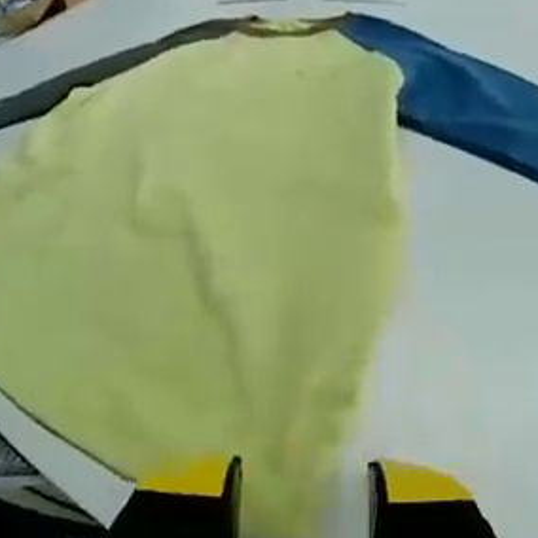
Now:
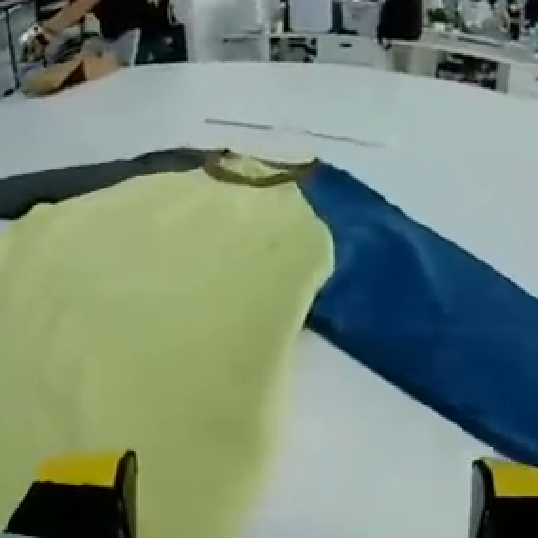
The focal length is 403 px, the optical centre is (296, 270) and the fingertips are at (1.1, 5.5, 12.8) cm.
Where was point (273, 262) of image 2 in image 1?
[342, 84]
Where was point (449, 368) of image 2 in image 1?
[528, 150]
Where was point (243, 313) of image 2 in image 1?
[335, 119]
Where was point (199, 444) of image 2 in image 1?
[332, 229]
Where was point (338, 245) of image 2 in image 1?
[400, 65]
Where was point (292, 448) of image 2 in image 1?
[421, 214]
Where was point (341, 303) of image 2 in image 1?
[419, 105]
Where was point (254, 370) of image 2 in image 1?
[364, 165]
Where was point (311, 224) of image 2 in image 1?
[365, 55]
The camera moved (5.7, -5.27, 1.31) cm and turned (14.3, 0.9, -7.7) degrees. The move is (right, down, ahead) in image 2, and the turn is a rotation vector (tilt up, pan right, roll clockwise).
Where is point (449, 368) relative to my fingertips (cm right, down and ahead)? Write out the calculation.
Match in image 1: (528, 150)
Lens distortion: too large to triangulate
Depth ≈ 20.0 cm
Right of the camera ≈ 8.2 cm
Down from the camera ≈ 5.2 cm
Offset = (right, down, depth) − fingertips = (8.2, 5.2, 20.0) − (1.1, 5.5, 12.8) = (7.1, -0.3, 7.2) cm
Between the fingers? no
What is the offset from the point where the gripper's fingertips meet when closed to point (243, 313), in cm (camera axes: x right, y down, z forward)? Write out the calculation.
Match in image 1: (335, 119)
Lens distortion: small
Without the rotation = (335, 119) rotated by (-14.3, -0.9, 7.7) degrees = (339, 231)
Disparity in x = 339 − 243 = 96 px
Pixels from centre = 339 − 296 = 43 px
Depth = (focal length × move right − pixels from centre × move ahead) ÷ disparity = (403 × 5.7 − 43 × 1.31) ÷ 96 = (2297.1 − 56.33) ÷ 96 = 2240.77 ÷ 96 = 23.3 cm
Right of the camera = (x − centre x) × depth ÷ focal length = (243 − 296) × 23.3 ÷ 403 = -3.1 cm
Down from the camera = (y − centre y) × depth ÷ focal length = (313 − 270) × 23.3 ÷ 403 = 2.5 cm
Offset = (right, down, depth) − fingertips = (-3.1, 2.5, 23.3) − (1.1, 5.5, 12.8) = (-4.2, -3.0, 10.5) cm
Between the fingers? no
